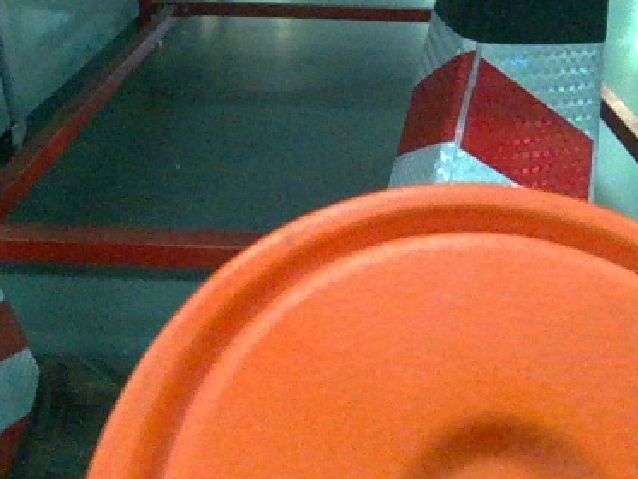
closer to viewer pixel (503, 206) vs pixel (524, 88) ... Pixel (503, 206).
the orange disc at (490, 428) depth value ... 80 millimeters.
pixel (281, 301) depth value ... 86 millimeters.
